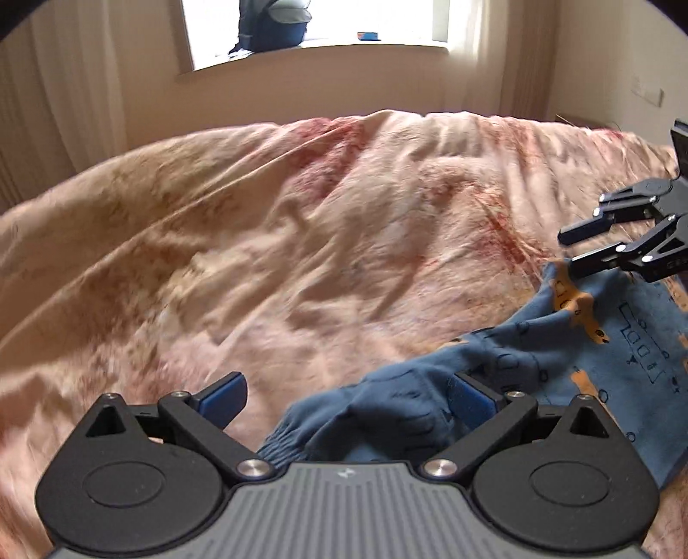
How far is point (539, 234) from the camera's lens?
0.276 metres

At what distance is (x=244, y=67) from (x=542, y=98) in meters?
1.546

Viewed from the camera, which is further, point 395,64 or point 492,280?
point 395,64

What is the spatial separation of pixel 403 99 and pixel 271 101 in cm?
64.6

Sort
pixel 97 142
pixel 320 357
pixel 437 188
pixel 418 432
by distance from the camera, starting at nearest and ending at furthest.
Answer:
pixel 418 432 → pixel 320 357 → pixel 437 188 → pixel 97 142

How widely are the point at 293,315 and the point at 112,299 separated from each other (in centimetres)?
16.3

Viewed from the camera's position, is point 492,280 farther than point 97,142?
No

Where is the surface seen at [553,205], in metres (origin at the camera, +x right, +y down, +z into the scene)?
(0.237, -0.108, 0.307)

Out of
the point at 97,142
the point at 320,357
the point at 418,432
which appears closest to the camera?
the point at 418,432

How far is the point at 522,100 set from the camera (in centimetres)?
127.3

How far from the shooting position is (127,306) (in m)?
0.218

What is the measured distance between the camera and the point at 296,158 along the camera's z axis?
31.1 cm

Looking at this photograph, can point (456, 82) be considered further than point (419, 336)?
Yes

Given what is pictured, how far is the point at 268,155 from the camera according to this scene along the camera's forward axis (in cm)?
31.3

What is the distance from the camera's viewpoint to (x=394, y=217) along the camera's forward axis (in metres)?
0.274

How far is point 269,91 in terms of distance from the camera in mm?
1226

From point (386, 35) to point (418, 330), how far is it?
6.280ft

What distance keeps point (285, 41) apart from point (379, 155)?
1.393 m

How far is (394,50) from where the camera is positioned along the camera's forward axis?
1.178 metres

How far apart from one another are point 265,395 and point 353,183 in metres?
0.206

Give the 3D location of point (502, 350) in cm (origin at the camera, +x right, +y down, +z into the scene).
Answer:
(9.4, 3.3, 18.1)

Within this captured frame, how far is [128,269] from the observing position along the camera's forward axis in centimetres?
22.9

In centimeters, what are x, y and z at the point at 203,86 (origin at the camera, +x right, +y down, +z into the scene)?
(-67.5, -96.8, 111.5)
